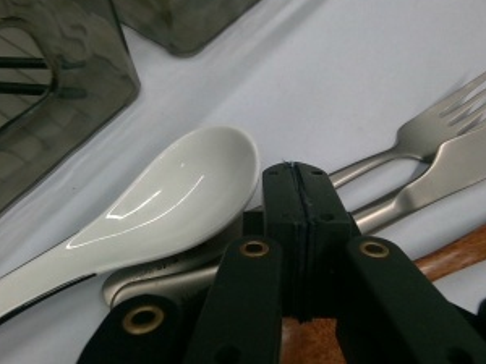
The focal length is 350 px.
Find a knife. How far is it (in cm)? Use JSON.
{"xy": [478, 154], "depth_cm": 14.7}
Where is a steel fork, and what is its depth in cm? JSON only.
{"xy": [451, 118], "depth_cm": 16.2}
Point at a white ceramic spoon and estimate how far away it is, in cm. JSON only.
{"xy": [188, 196], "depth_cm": 13.0}
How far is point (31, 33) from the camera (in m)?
0.106
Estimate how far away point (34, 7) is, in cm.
10.3
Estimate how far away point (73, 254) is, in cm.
11.4
